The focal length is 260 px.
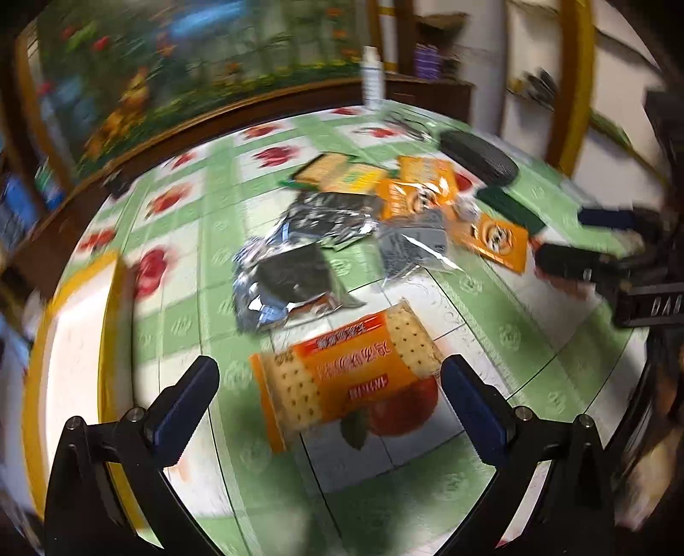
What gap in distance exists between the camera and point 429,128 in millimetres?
393

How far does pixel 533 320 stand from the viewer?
0.562 feet

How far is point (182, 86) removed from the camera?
0.849 meters

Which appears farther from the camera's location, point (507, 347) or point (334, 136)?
point (334, 136)

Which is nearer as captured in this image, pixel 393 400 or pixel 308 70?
pixel 393 400

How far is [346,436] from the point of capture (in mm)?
144

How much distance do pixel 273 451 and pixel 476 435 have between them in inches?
4.71

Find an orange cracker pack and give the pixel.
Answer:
[346, 377]

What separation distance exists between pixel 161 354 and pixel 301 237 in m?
0.168

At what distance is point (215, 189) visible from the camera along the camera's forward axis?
0.365 m

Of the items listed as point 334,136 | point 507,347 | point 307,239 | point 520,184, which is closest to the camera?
point 507,347

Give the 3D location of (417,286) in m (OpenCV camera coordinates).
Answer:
(0.073, 0.005, 0.210)

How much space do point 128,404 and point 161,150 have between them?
4.105 feet

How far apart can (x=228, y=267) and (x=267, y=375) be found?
13.3cm

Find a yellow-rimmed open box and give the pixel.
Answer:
(73, 364)

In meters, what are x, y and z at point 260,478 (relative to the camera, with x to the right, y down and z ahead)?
(-0.043, 0.125, 0.128)

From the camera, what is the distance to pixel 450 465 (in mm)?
119

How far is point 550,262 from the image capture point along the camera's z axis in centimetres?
10.7

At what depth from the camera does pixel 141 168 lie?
0.959 m
